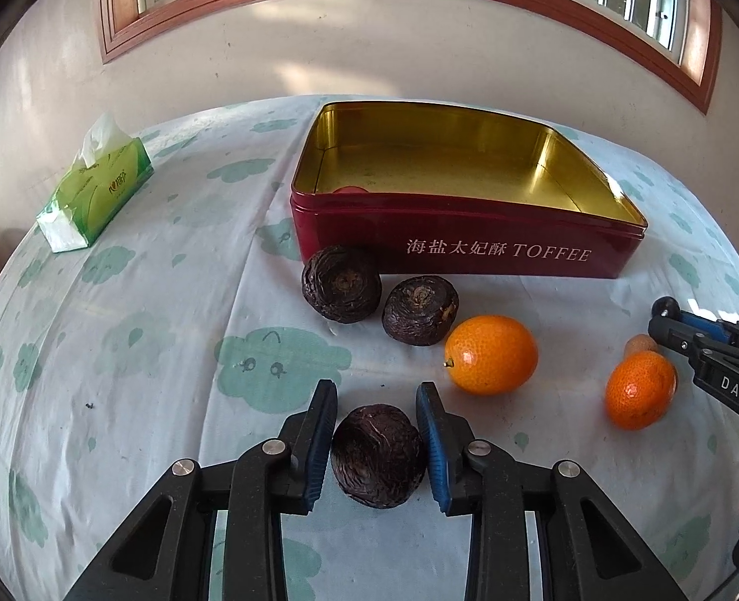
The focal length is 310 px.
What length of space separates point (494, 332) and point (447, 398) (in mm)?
37

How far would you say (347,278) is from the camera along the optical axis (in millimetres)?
141

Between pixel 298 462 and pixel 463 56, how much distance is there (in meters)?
0.648

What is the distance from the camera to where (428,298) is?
0.440 ft

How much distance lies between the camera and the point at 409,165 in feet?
0.836

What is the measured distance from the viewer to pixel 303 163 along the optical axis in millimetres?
162

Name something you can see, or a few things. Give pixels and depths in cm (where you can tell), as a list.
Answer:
- dark wrinkled fruit [377,456]: 8.7 cm
- green tissue pack [97,197]
- red TOFFEE tin [473,252]: 15.9 cm

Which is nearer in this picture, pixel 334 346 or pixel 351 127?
pixel 334 346

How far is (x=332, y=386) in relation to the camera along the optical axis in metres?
0.111

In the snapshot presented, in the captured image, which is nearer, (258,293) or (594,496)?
(594,496)

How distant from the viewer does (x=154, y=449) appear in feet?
0.346

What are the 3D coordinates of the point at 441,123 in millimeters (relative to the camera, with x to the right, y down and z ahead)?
(69, -174, 258)

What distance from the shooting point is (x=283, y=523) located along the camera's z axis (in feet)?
0.304

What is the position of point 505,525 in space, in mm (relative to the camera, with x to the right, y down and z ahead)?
(28, 46, 46)

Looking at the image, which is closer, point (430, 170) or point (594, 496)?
point (594, 496)

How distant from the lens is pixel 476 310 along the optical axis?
15.6cm

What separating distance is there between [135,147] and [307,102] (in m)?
0.264

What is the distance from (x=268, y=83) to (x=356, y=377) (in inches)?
24.75
